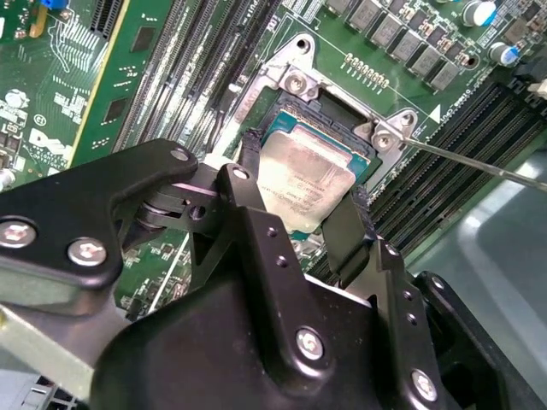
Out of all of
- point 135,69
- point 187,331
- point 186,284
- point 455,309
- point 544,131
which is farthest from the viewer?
point 186,284

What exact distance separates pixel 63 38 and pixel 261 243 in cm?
12.2

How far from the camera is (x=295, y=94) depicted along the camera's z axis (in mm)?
140

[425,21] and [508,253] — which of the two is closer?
[425,21]

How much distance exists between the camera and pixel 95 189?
75 millimetres

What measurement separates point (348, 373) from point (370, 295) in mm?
33

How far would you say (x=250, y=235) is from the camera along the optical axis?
0.080 metres

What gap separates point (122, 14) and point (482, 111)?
0.471 ft

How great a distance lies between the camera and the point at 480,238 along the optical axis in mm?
167

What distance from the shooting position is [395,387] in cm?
6.4

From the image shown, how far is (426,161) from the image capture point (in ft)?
0.514

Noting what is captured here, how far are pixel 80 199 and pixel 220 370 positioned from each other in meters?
0.045

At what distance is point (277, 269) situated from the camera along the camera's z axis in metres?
0.075

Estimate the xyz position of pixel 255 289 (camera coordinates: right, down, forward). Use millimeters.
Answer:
(-4, 18, 71)

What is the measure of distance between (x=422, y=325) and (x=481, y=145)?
0.107 m

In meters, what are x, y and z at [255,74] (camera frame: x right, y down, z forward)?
(-0.007, -0.053, 0.138)

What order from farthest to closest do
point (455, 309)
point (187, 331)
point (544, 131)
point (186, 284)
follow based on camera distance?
point (186, 284)
point (544, 131)
point (455, 309)
point (187, 331)

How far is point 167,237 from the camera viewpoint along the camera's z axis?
18.6 cm

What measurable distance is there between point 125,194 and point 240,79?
0.080m

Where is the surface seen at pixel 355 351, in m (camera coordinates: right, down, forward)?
(0.018, 0.033, 0.074)

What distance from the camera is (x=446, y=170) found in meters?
0.159

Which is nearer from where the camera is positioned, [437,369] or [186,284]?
[437,369]

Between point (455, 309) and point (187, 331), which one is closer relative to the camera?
point (187, 331)
